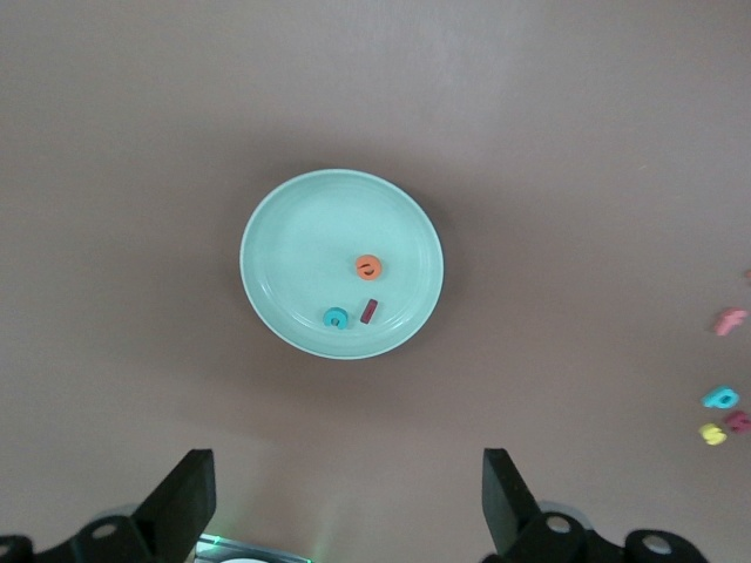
Specify the displacement of the fingertips to the green plate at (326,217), resolved along the gripper's left-right, up-down and forward-back axes. Roughly is fine. -> I'd say 4 cm left, 10 cm up and 29 cm forward.
